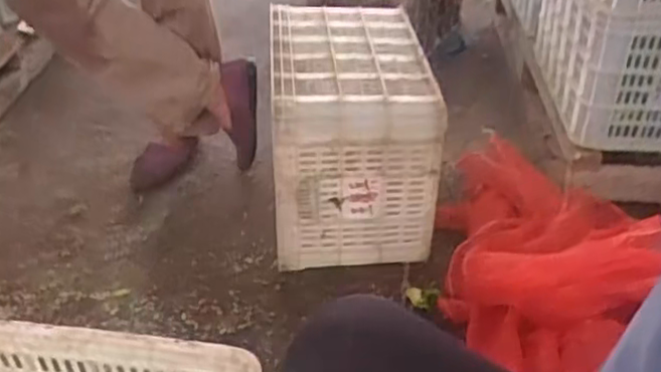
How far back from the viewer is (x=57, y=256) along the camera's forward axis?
1.324m

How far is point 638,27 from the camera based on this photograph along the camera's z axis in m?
1.263

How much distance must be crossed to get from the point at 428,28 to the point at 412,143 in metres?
1.207

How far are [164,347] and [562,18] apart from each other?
1281 millimetres

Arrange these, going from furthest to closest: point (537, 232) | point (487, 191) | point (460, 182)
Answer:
point (460, 182) > point (487, 191) > point (537, 232)

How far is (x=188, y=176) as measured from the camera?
1.523 m

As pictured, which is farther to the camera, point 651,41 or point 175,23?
point 175,23

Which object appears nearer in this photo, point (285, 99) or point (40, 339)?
point (40, 339)

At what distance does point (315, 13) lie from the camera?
1.490 meters

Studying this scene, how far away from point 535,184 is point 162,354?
93.1 cm

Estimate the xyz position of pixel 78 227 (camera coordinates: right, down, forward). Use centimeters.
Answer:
(-50.6, 8.6, 140.5)

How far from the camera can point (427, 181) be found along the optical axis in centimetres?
120.4

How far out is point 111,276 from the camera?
127.3cm

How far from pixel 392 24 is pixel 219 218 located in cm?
55.7

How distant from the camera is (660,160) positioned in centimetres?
139.0

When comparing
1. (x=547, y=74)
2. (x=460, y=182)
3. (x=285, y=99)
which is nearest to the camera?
(x=285, y=99)

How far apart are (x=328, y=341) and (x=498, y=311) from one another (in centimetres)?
54.3

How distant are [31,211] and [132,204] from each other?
212mm

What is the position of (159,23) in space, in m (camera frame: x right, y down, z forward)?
(-0.339, -0.323, 1.401)

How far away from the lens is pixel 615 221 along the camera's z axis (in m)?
1.208

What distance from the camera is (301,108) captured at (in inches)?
43.46

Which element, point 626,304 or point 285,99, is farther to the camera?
point 285,99

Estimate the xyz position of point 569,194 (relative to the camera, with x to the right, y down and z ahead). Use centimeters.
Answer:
(49.4, 1.8, 137.0)
